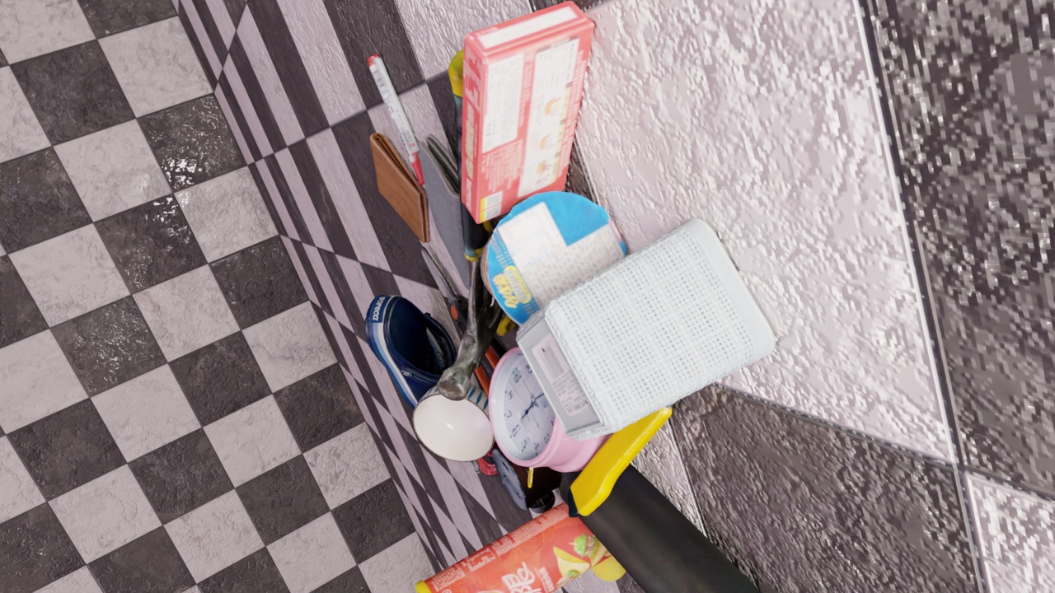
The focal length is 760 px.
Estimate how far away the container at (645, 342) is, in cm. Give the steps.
Opposite edges: (545, 396), (745, 282)
Physical size across the view ≈ 13.5 cm
Size in the image = √((745 − 545)² + (396 − 282)²) = 230 px
Depth = focal length × physical size ÷ size in the image = 760 × 13.5 ÷ 230 = 44.6 cm
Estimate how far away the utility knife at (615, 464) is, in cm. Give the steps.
Opposite edges: (662, 408), (576, 515)
Physical size across the view ≈ 10.7 cm
Size in the image = √((662 − 576)² + (515 − 408)²) = 137 px
Depth = focal length × physical size ÷ size in the image = 760 × 10.7 ÷ 137 = 59.4 cm
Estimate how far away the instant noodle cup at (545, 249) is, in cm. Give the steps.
Opposite edges: (486, 285), (604, 208)
Physical size across the view ≈ 10.4 cm
Size in the image = √((604 − 486)² + (285 − 208)²) = 141 px
Depth = focal length × physical size ÷ size in the image = 760 × 10.4 ÷ 141 = 56.1 cm
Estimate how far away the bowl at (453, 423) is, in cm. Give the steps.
Opposite edges: (412, 423), (490, 423)
Physical size across the view ≈ 10.7 cm
Size in the image = 490 − 412 = 78 px
Depth = focal length × physical size ÷ size in the image = 760 × 10.7 ÷ 78 = 104.3 cm
